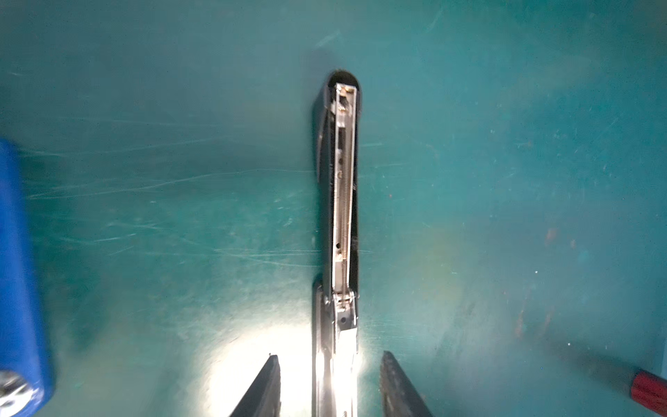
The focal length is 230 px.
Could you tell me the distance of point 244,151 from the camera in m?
0.162

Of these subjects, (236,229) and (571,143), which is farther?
(571,143)

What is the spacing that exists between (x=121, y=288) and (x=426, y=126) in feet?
0.828

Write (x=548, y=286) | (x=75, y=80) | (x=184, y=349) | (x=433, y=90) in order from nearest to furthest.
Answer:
(x=75, y=80) → (x=184, y=349) → (x=433, y=90) → (x=548, y=286)

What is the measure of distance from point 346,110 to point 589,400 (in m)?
0.500

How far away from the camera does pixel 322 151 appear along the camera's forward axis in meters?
0.173

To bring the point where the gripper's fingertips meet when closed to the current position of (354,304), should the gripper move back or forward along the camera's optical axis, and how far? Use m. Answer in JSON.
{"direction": "forward", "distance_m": 0.080}

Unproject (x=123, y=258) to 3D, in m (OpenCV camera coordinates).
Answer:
(-0.131, 0.020, 0.148)

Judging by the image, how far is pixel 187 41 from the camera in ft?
0.476

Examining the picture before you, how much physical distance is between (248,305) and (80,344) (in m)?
0.102

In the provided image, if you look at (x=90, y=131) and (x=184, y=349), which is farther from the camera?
(x=184, y=349)

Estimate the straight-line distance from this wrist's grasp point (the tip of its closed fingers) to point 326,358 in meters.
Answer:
0.100

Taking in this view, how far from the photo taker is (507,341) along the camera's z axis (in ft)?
0.864

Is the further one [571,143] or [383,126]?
[571,143]

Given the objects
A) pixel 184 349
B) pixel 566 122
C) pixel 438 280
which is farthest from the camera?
pixel 566 122

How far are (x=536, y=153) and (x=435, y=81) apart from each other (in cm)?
14.1

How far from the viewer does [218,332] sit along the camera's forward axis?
17.0 cm

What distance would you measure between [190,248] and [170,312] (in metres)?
0.043

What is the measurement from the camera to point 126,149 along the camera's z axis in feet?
0.467

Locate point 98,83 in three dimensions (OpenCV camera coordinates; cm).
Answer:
(-13.3, -7.6, 13.5)

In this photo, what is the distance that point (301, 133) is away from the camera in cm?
17.1

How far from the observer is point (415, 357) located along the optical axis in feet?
0.743

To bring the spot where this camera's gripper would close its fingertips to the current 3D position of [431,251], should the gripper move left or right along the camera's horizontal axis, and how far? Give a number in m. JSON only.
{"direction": "right", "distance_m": 0.096}

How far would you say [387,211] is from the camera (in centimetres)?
20.0

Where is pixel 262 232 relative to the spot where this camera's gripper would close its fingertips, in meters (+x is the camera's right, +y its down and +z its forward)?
(-0.048, -0.044, 0.077)

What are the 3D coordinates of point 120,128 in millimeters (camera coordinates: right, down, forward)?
(-126, -54, 140)

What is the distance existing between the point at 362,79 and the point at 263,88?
0.075 m
